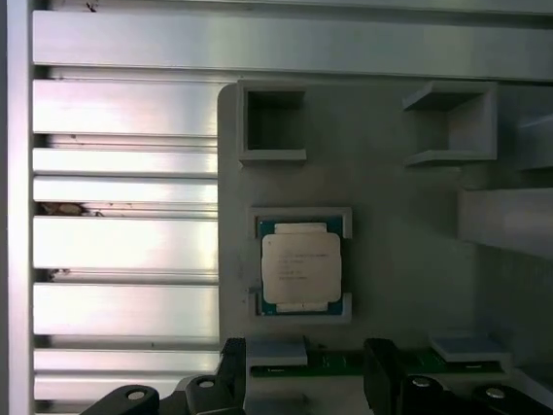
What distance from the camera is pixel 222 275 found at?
22.3 centimetres

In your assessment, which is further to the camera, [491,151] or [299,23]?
[299,23]

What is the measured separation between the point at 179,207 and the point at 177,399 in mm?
135

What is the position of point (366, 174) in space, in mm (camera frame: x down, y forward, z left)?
(-19, 222, -52)

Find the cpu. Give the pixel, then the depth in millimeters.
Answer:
[301, 268], 209 millimeters

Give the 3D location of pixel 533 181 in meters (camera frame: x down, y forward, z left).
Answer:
(-0.016, 0.225, -0.153)

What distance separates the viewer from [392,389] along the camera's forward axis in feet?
0.379

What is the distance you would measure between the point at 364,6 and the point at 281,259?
0.157 m

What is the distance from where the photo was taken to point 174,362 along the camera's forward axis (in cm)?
23.3

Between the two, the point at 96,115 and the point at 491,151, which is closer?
the point at 491,151

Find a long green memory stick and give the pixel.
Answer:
[358, 363]

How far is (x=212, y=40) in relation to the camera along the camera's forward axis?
225mm

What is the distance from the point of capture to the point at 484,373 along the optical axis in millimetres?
203

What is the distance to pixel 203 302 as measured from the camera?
0.754ft

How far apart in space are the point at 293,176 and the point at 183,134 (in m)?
0.070

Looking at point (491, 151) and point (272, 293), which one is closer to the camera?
point (491, 151)

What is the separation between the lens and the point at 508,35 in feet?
0.743

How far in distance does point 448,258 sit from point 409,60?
119 mm

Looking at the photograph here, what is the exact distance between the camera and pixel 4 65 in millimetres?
225
